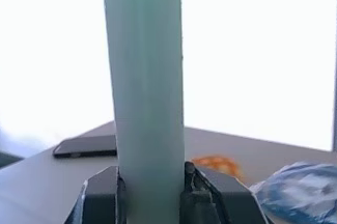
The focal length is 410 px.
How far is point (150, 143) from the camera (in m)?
0.088
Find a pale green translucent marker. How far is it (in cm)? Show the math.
Pixel: (144, 101)
Endpoints: (117, 144), (183, 141)
Size in pixels = √((183 − 117)² + (144 − 141)²) = 66 px
True size ≈ 1.4 cm
Distance = focal length × true size ÷ size in pixels = 410 × 1.4 ÷ 66 = 8.7 cm
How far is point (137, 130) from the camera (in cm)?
8.7
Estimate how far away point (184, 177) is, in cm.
9.2
